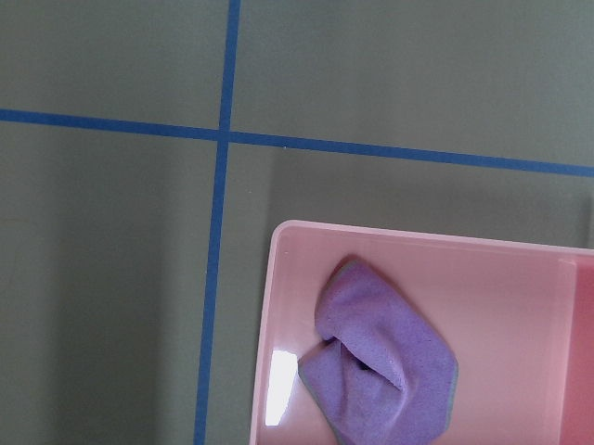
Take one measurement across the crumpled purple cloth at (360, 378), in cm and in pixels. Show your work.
True size ≈ 12.5 cm
Endpoints: (323, 412), (425, 319)
Size in the image = √((425 - 323)² + (412 - 319)²) = 138 px
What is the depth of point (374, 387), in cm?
34.7
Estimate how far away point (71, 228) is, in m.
0.376
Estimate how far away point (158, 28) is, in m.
0.382
